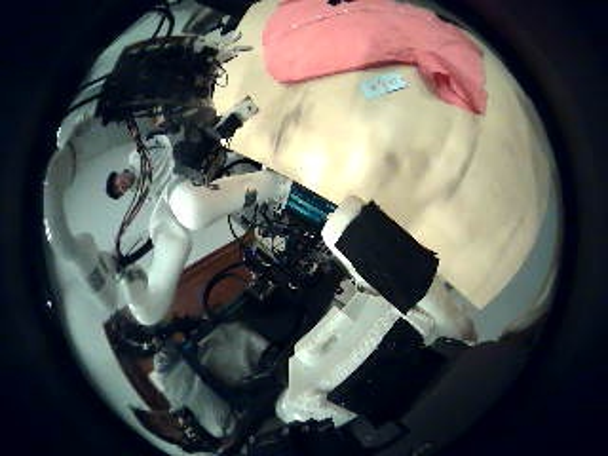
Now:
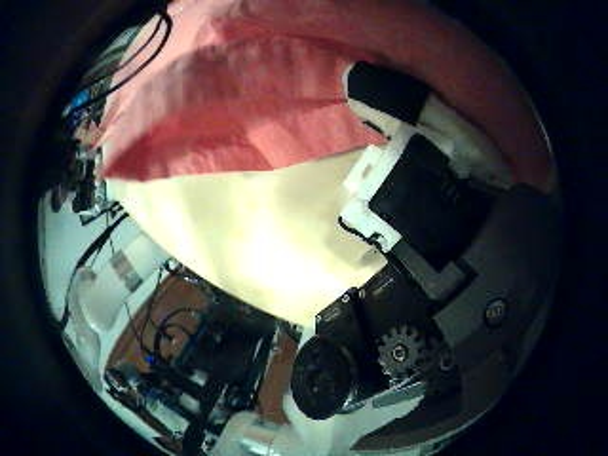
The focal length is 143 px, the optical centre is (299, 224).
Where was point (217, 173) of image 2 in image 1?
[380, 124]
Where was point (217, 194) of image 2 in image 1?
[377, 133]
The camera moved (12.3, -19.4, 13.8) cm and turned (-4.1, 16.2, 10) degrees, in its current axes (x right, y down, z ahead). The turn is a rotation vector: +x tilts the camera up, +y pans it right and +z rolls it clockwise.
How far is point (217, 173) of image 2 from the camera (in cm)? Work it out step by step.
In image 1: (380, 124)
Lens distortion: too large to triangulate
Depth ~ 10.1 cm
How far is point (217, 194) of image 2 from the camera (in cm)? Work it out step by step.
In image 1: (377, 133)
Lens distortion: too large to triangulate
Depth ~ 11.2 cm
